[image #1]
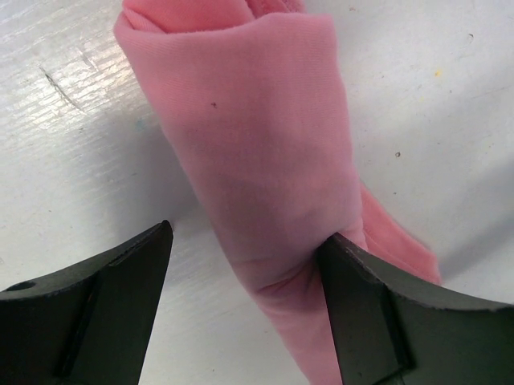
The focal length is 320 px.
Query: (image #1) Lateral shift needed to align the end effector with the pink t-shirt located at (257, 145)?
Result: Right: 6 mm.
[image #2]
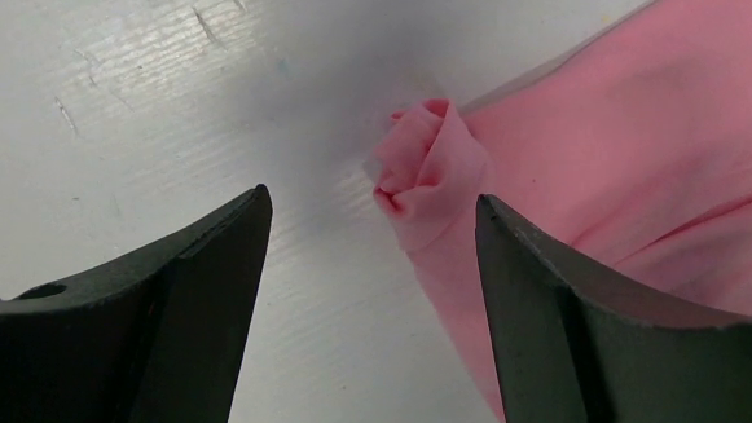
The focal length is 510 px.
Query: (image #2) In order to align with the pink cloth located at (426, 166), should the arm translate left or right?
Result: Right.
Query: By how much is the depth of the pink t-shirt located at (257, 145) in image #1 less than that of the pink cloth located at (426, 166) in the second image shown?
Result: 96 mm.
